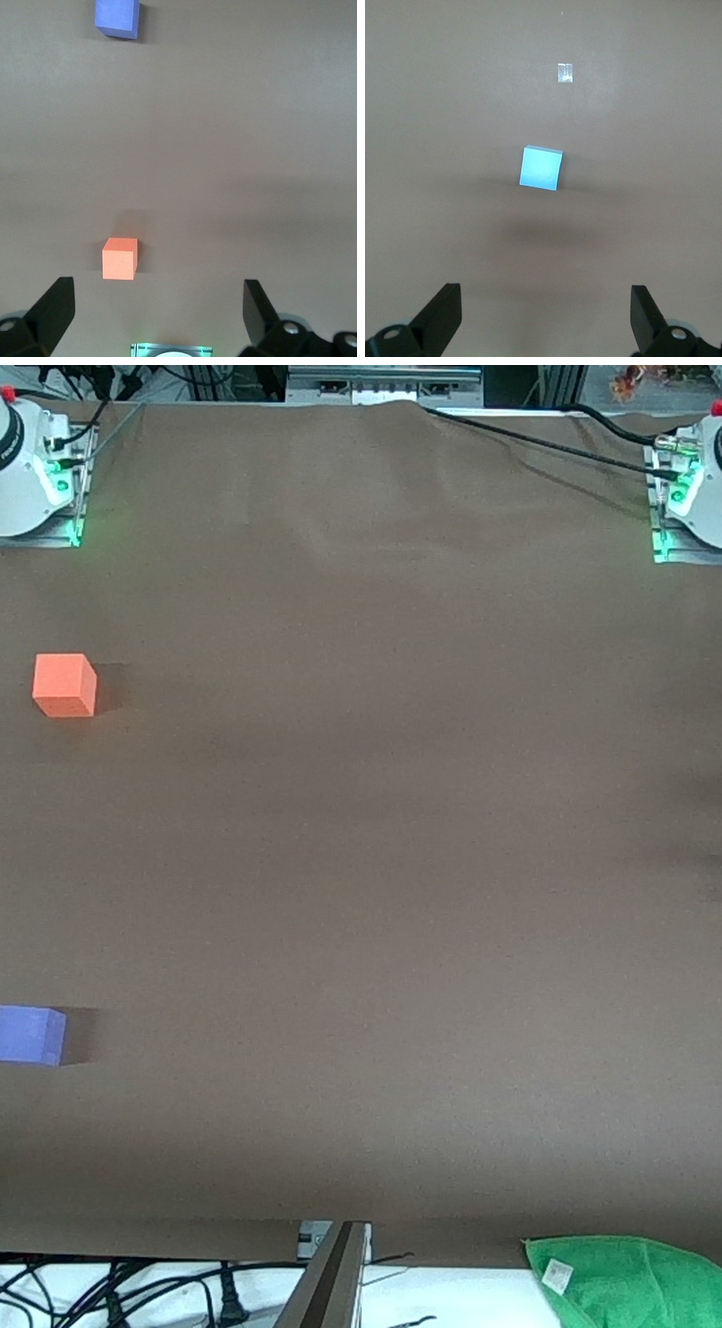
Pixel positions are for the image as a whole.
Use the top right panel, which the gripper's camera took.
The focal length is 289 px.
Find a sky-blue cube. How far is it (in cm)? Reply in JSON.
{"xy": [541, 167], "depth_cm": 45.6}
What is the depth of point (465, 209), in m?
0.528
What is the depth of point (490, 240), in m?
0.540
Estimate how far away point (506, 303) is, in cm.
56.7
